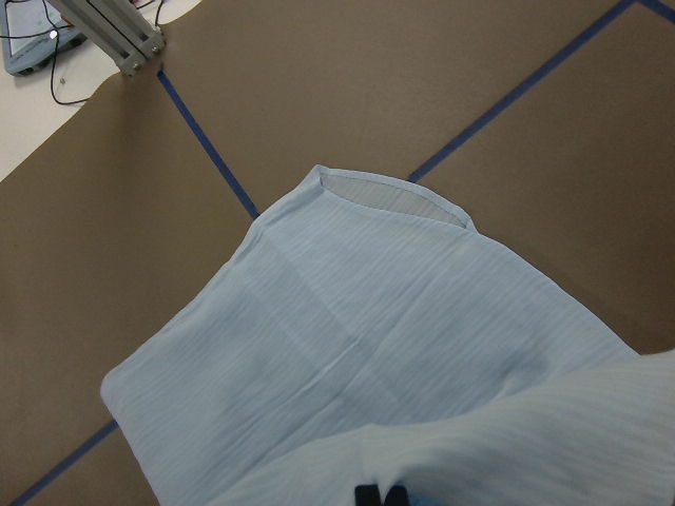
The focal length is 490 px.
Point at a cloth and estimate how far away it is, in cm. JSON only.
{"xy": [362, 308], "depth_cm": 41.9}
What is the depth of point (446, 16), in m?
0.493
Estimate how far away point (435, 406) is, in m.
0.376
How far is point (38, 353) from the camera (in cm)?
54.1
